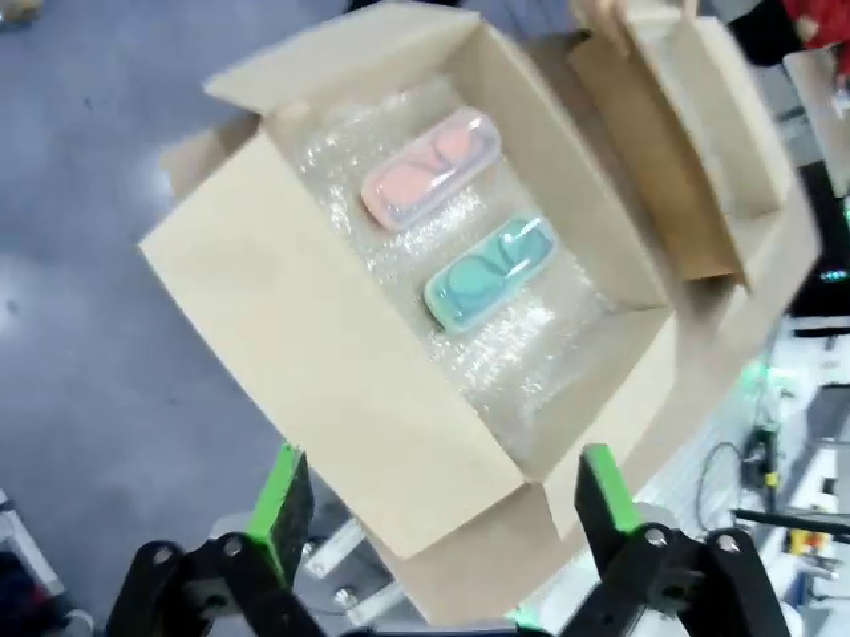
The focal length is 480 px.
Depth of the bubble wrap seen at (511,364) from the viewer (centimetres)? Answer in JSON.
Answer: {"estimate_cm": 49.6}
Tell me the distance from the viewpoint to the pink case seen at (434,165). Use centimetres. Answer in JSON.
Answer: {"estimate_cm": 46.8}
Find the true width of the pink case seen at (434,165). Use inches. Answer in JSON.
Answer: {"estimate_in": 2.6}
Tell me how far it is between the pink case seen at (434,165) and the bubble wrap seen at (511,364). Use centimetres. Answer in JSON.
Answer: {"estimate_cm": 22.0}
